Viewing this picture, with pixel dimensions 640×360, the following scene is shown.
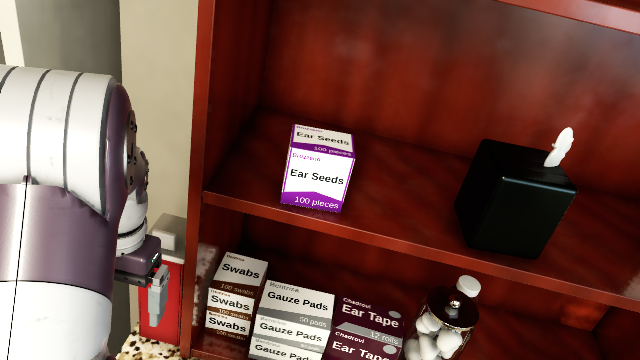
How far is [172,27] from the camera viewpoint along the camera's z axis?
35.24 inches

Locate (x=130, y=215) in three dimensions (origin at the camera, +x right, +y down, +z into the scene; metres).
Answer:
(-0.220, 0.041, 0.549)

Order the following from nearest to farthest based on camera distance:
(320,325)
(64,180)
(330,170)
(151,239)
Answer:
(64,180) < (151,239) < (330,170) < (320,325)

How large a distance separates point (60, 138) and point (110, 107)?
0.031m

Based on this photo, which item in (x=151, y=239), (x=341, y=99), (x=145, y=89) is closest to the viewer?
(x=151, y=239)

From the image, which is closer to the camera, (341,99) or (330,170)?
(330,170)

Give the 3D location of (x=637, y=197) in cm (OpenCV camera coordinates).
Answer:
(61.8, 3.4, 92.1)

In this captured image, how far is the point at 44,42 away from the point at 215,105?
0.484m

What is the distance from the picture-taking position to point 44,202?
0.244 metres

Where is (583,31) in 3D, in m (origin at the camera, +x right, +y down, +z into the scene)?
(0.435, -0.245, 0.782)

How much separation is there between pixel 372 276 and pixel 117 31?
2.794ft

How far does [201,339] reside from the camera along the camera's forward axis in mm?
892

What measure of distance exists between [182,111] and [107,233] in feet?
2.476

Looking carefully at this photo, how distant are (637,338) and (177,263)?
91.9 cm

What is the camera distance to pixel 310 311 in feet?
2.751

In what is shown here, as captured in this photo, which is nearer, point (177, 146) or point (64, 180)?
point (64, 180)

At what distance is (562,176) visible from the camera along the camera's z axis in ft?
2.104

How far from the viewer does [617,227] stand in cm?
81.7

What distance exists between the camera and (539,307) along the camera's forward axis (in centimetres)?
110.2

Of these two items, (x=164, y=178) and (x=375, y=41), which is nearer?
(x=375, y=41)

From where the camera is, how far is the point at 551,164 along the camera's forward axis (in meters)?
0.658

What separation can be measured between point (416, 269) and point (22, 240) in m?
0.955

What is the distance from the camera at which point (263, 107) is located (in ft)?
3.069
